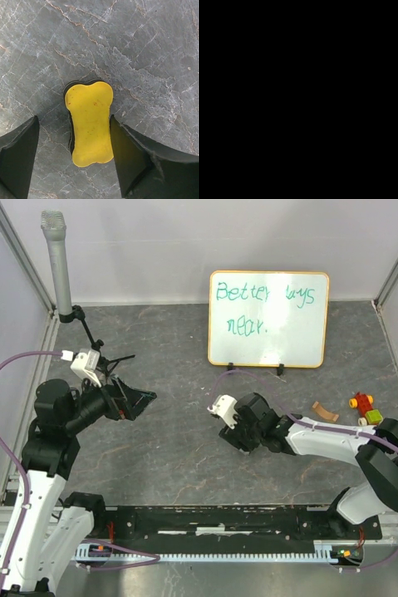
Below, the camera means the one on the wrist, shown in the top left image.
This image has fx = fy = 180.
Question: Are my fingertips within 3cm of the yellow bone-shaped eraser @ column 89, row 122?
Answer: Yes

